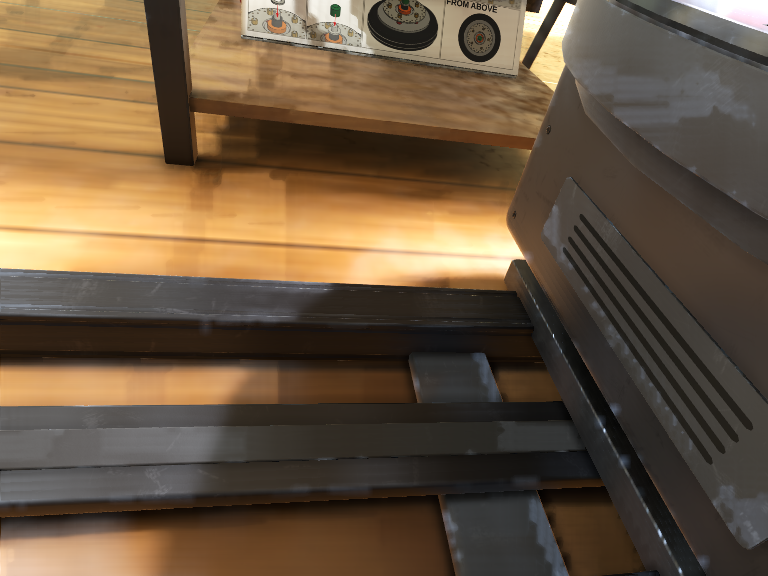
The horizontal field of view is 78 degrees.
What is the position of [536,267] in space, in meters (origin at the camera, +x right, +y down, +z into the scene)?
(0.105, -0.014, 0.327)

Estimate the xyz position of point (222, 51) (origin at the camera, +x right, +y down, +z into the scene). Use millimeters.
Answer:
(-207, -304, 612)

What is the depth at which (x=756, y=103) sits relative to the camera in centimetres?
11.9

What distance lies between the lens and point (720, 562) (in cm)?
18.4

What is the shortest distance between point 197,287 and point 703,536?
0.31 metres

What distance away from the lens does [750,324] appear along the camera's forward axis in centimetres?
17.6

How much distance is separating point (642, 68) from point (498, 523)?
0.23 metres

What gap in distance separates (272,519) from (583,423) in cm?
19.3

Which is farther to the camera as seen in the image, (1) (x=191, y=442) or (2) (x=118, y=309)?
(2) (x=118, y=309)

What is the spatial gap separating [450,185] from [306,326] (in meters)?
0.34

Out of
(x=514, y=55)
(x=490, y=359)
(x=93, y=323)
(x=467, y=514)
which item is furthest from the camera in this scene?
(x=514, y=55)

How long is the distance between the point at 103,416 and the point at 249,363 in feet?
0.32

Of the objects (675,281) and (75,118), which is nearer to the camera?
(675,281)

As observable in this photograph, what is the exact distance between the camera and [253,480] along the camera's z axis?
24.8cm

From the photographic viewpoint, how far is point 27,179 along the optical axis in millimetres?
457

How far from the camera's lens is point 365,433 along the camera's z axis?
0.913 feet

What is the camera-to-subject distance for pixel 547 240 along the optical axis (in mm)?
312

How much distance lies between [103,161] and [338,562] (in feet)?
1.53

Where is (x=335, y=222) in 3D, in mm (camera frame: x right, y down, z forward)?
(-50, -68, 492)

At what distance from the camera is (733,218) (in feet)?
0.46

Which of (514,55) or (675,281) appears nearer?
(675,281)

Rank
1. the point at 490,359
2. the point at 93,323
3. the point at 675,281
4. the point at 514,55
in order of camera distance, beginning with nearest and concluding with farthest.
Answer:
the point at 675,281, the point at 93,323, the point at 490,359, the point at 514,55

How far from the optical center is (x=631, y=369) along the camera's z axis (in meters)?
0.23
